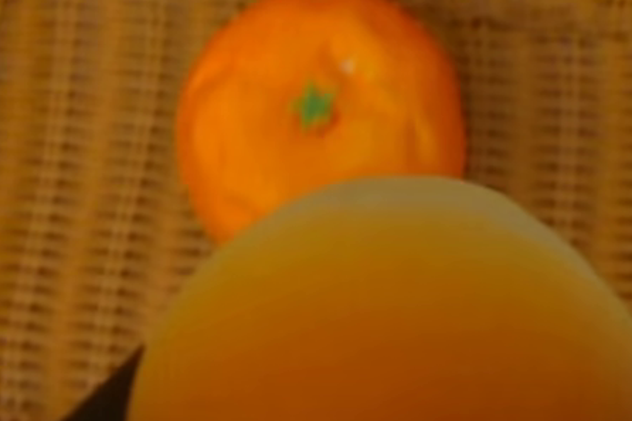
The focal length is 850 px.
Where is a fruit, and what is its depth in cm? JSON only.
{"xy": [323, 87], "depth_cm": 20.0}
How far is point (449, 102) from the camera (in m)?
0.21
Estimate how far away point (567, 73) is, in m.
0.25
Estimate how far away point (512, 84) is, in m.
0.25
